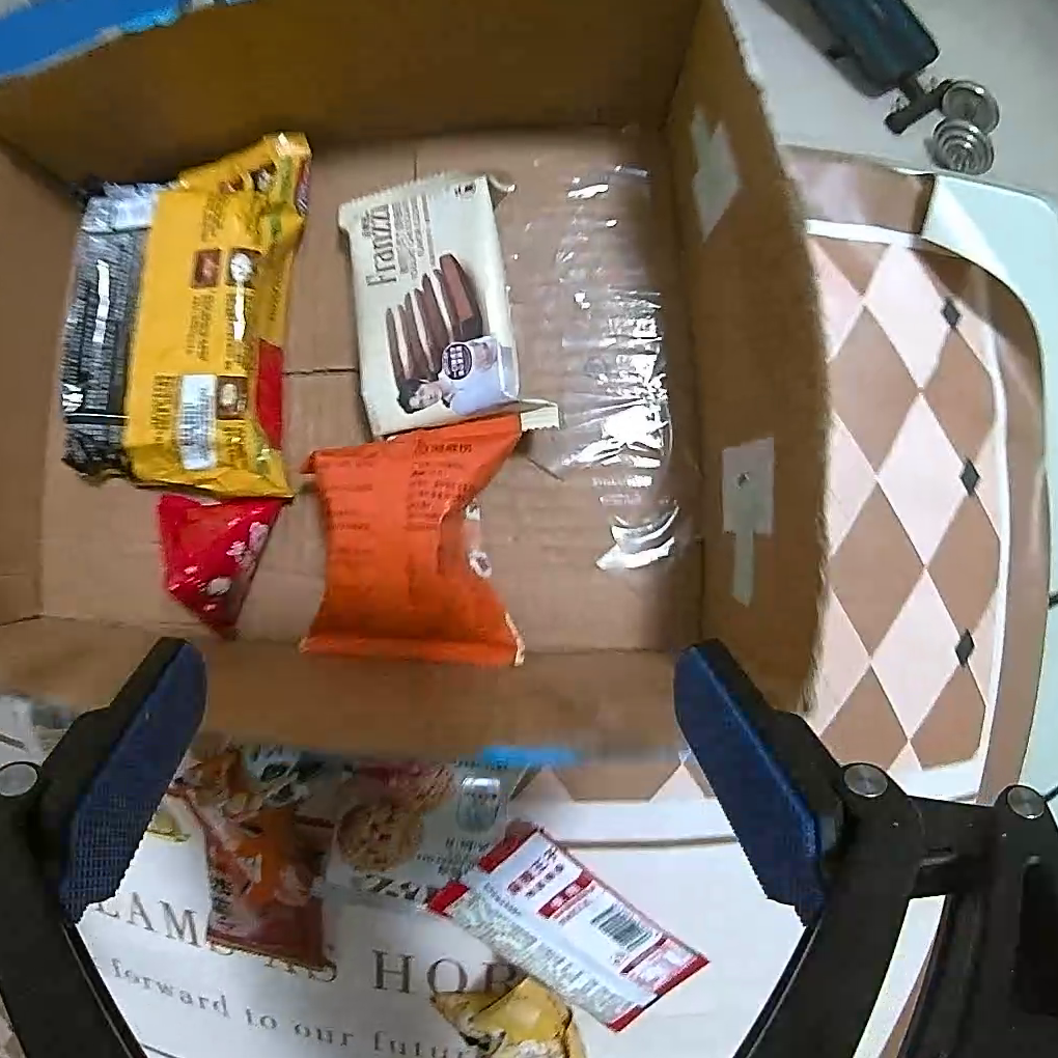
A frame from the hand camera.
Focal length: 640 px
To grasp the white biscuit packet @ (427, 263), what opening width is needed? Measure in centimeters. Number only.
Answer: 6.1
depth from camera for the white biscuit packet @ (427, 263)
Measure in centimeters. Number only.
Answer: 24.4
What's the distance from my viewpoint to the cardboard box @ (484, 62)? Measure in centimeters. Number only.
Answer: 23.1
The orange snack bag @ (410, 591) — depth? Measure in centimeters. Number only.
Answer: 22.7
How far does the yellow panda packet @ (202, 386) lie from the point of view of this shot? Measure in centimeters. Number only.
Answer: 25.1
